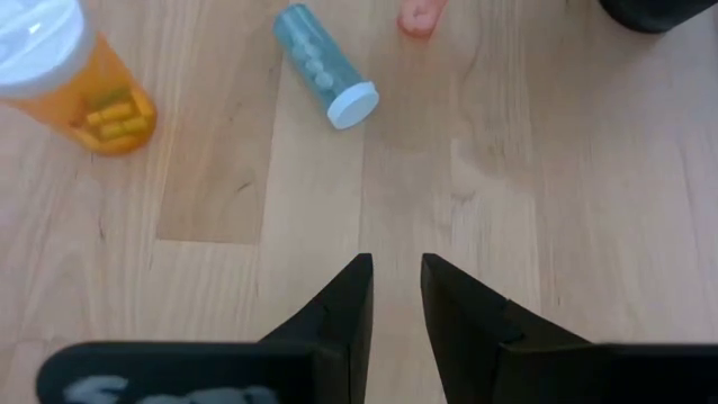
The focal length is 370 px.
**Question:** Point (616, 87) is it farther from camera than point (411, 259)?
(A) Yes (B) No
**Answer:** A

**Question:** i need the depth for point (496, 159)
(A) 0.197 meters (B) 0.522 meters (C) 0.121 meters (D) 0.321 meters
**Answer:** A

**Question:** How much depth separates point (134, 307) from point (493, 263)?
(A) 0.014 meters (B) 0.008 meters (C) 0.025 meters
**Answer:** C

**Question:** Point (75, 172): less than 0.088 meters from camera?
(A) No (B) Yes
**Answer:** A

